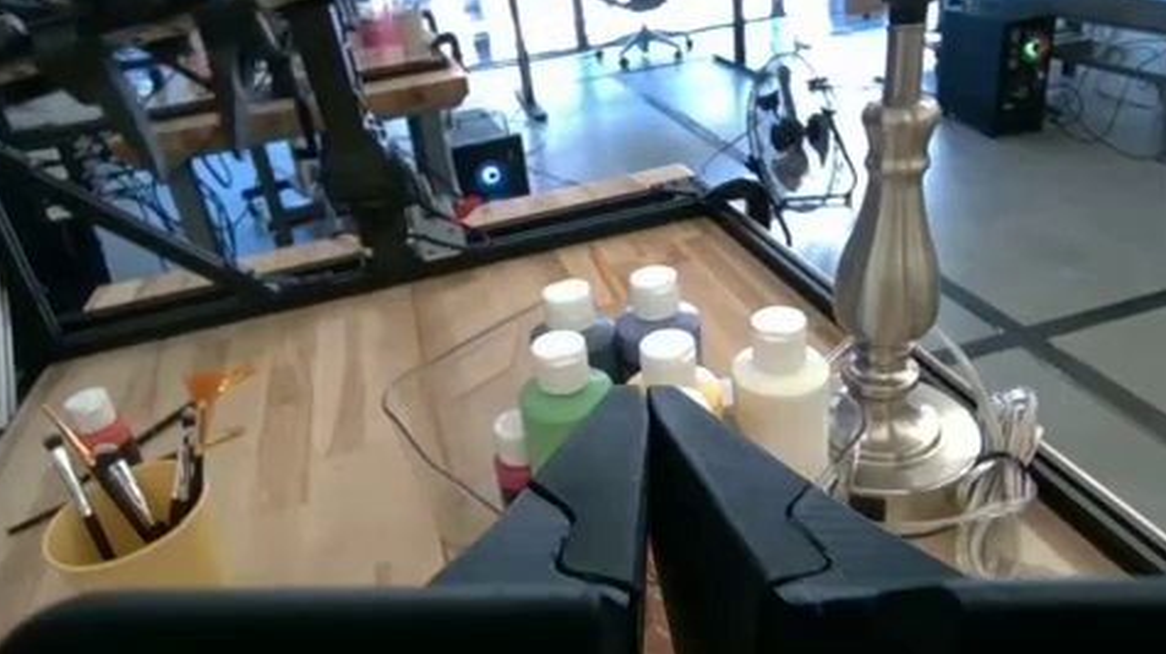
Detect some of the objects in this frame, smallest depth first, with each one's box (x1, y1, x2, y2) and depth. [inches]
- white paint bottle: [732, 306, 830, 483], 15.5 in
- green paint bottle: [519, 331, 612, 475], 15.6 in
- yellow cup: [42, 460, 225, 590], 16.2 in
- paintbrush: [93, 443, 169, 544], 17.2 in
- paintbrush: [169, 407, 203, 527], 17.3 in
- red paint bottle: [495, 409, 532, 505], 17.9 in
- red paint bottle: [64, 387, 142, 465], 21.2 in
- paintbrush: [184, 365, 255, 451], 28.3 in
- black computer tower: [451, 115, 529, 201], 77.7 in
- black fan: [747, 54, 857, 211], 102.1 in
- black computer tower: [936, 10, 1053, 137], 121.4 in

